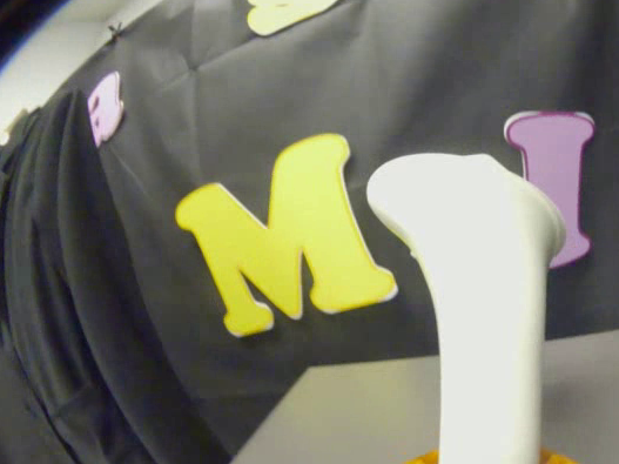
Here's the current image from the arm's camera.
Q1. Give the depth of the spot at pixel [281, 172] relative to the camera. Measure in mm. Answer in a sentence.
A1. The spot at pixel [281, 172] appears at a camera distance of 588 mm.

Q2. how far is it the spot at pixel [610, 59] to the spot at pixel [423, 122]
Measure in mm. Answer in a sentence.
A2. The vector from the spot at pixel [610, 59] to the spot at pixel [423, 122] has a length of 305 mm.

Q3. Depth estimate for the spot at pixel [550, 136], please. Measure in mm. Answer in a sentence.
A3. From the viewpoint of this photo, the spot at pixel [550, 136] is 440 mm away.

Q4. Between the spot at pixel [281, 172] and the spot at pixel [364, 226], how far is it in mm? Answer in a sentence.
A4. The Euclidean distance from the spot at pixel [364, 226] to the spot at pixel [281, 172] measures 166 mm.

Q5. How far would I have to move to get from the spot at pixel [357, 108] to the spot at pixel [491, 145] in a straight line in mm? Answer in a sentence.
A5. Measured point to point, the spot at pixel [357, 108] and the spot at pixel [491, 145] are 204 mm apart.

Q6. Give the depth of the spot at pixel [610, 59] relative to the camera. Measure in mm. Answer in a sentence.
A6. Relative to the camera, the spot at pixel [610, 59] sits at a depth of 376 mm.

